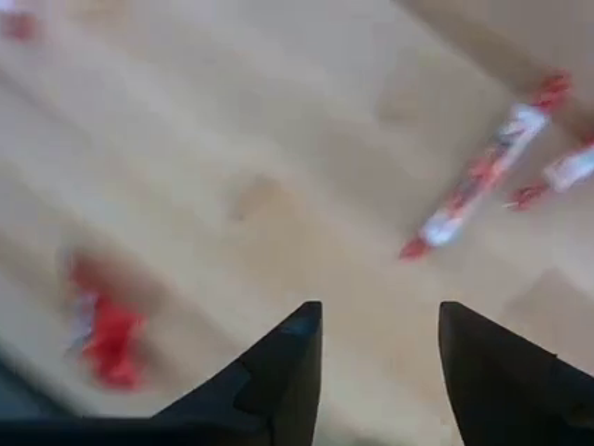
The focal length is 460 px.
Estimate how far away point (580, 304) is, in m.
0.19
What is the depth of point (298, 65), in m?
0.18
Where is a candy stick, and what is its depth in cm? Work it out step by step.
Pixel: (488, 168)
Edges: (418, 257), (561, 75)
Size in the image = √((561 - 418)² + (257 - 75)²) = 231 px
Actual size ≈ 8.9 cm
Depth = focal length · actual size / size in the image = 460 · 8.9 / 231 = 17.7 cm
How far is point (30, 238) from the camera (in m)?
0.26
